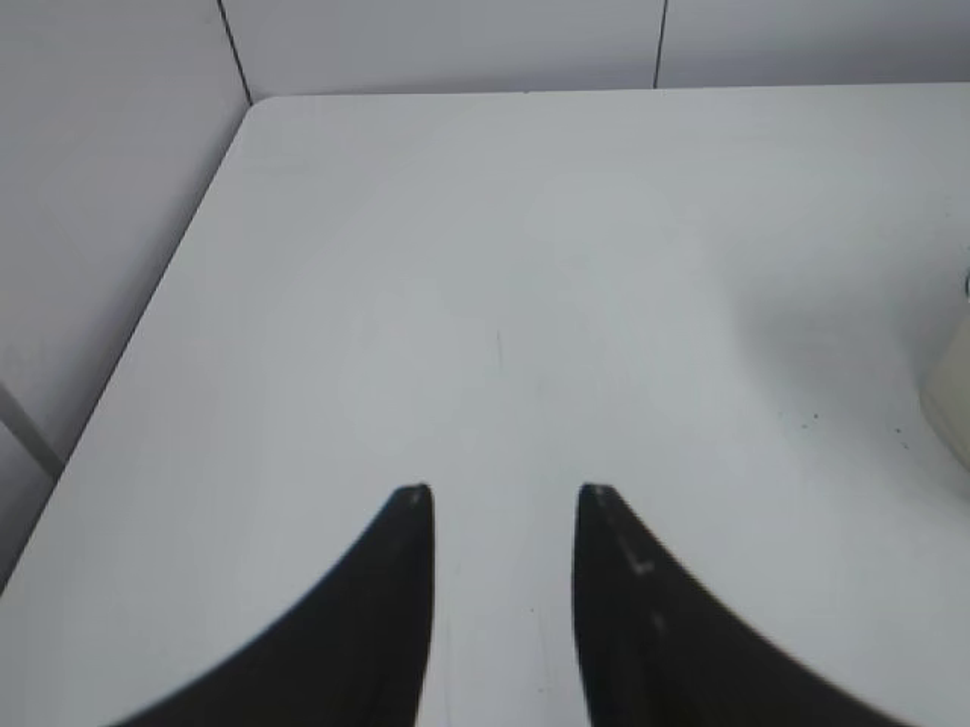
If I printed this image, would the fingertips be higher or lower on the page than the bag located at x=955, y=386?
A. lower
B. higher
A. lower
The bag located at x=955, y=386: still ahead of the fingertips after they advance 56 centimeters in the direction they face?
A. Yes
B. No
B. No
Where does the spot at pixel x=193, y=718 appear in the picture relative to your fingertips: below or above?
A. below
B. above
A. below
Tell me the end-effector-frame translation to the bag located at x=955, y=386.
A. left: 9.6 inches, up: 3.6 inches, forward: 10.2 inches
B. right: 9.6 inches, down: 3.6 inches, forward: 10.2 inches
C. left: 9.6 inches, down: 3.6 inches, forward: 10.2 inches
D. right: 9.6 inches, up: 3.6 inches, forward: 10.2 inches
B. right: 9.6 inches, down: 3.6 inches, forward: 10.2 inches
